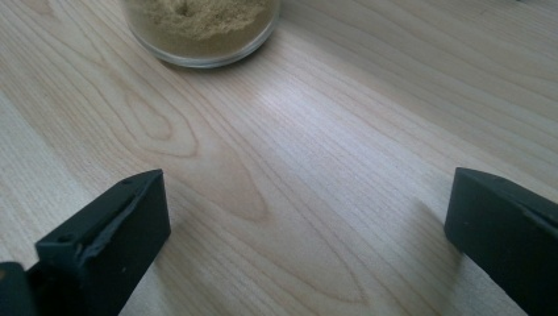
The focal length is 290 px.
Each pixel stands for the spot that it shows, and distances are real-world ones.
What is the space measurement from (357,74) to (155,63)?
9.3 cm

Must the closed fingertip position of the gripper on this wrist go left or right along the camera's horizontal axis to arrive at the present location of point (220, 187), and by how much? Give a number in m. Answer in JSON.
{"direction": "left", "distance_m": 0.030}

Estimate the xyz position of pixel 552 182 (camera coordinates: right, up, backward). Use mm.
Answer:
(103, -9, -107)

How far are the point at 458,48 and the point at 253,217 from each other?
128 mm

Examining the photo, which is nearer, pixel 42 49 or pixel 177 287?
pixel 177 287

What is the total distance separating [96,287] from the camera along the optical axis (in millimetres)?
52

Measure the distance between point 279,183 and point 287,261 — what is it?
2.7 centimetres

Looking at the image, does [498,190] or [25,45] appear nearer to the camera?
[498,190]

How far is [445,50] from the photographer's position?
0.138 meters

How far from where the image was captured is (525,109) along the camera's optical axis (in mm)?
122

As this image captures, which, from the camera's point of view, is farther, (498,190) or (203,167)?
(203,167)

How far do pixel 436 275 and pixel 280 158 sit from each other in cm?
6.6

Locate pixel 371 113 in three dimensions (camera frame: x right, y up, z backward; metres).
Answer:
(0.039, 0.018, -0.120)

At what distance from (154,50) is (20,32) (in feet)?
0.253

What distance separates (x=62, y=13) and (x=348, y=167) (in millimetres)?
163

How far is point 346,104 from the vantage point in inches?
4.80

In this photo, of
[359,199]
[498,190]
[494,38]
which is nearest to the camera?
[498,190]

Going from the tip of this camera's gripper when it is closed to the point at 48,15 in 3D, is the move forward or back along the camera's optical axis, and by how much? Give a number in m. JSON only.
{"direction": "forward", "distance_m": 0.034}

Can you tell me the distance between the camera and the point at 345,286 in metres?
0.090

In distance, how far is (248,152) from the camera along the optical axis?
0.112 metres

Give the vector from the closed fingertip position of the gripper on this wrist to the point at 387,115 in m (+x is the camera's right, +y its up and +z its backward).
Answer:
(0.037, 0.024, -0.007)

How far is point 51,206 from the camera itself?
10.1 cm

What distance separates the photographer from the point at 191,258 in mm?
94

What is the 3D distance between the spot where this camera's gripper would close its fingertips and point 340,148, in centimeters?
1.9

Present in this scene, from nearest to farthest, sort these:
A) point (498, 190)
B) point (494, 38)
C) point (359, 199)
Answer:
point (498, 190) → point (359, 199) → point (494, 38)

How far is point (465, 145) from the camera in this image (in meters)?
0.114

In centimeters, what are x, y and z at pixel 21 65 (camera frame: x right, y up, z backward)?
(-11.7, 4.2, -13.0)
